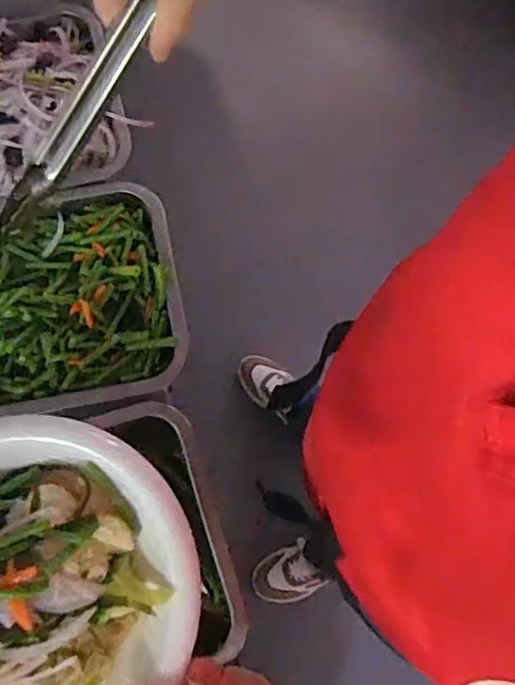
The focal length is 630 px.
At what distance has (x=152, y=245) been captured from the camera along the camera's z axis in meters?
0.56

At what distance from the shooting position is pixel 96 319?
1.745ft

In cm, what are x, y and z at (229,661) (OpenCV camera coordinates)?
(-2.4, 23.1, 47.3)

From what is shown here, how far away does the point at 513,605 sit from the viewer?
0.20 m

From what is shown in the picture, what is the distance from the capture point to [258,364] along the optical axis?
1302 millimetres

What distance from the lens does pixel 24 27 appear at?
59.2 cm

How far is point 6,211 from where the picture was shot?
22.20 inches

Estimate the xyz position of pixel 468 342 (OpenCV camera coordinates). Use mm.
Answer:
(73, -1, 231)

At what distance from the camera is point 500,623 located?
20.4 cm

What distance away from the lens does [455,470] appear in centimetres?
23.3

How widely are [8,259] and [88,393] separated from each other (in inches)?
5.92

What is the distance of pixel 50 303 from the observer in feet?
1.78

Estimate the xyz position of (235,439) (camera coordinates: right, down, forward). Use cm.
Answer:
(-5.5, 18.9, 128.3)
